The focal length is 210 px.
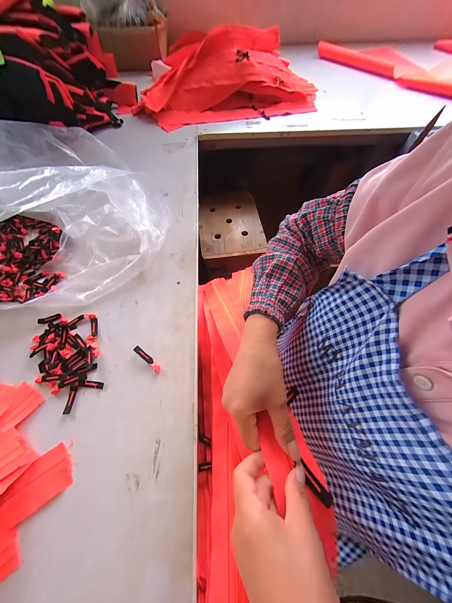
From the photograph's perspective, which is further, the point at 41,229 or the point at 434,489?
the point at 41,229

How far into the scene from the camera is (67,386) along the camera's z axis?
0.381 metres

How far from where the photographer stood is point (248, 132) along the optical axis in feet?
2.649

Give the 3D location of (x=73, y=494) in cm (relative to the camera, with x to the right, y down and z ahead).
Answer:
(-23.3, 29.5, 31.8)

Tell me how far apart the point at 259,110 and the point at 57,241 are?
91.7 cm

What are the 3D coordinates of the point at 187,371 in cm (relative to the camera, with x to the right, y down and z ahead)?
(-7.3, 13.4, 40.1)

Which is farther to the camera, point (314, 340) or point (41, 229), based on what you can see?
point (41, 229)

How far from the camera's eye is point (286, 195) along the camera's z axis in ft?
3.714

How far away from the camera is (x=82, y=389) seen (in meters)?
0.383

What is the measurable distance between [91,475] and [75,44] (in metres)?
1.221

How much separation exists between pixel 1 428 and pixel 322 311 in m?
0.531

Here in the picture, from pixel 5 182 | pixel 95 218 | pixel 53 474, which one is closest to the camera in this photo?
pixel 53 474

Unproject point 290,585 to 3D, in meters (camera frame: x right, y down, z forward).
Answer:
(0.044, 0.195, 0.143)

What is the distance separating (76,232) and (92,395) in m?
0.393

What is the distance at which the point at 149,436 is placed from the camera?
35.0cm

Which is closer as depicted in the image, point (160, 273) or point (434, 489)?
point (434, 489)

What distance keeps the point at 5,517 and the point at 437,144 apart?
0.682 meters

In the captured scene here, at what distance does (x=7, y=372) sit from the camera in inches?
15.67

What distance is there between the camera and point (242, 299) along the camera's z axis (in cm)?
43.8

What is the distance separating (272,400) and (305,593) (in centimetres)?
12.5

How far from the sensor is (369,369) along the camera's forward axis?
20.2 cm

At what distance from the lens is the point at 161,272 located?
19.71 inches

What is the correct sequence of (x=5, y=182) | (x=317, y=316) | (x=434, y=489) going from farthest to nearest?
(x=5, y=182) > (x=317, y=316) > (x=434, y=489)
